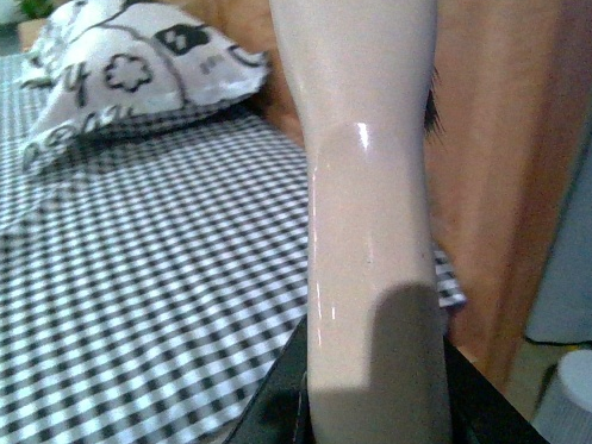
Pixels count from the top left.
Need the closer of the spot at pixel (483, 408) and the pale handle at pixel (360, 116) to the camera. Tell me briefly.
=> The spot at pixel (483, 408) is nearer the lens.
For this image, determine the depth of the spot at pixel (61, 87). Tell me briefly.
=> Roughly 734 mm from the viewpoint.
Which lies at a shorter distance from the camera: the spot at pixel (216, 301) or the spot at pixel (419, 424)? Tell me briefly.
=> The spot at pixel (419, 424), it seems.
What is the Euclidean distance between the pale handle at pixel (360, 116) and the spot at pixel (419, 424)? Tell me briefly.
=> About 54 mm, straight-line.
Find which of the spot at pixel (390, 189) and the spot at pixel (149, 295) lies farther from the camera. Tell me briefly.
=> the spot at pixel (149, 295)
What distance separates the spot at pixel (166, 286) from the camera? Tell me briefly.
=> The spot at pixel (166, 286) sits about 505 mm away.
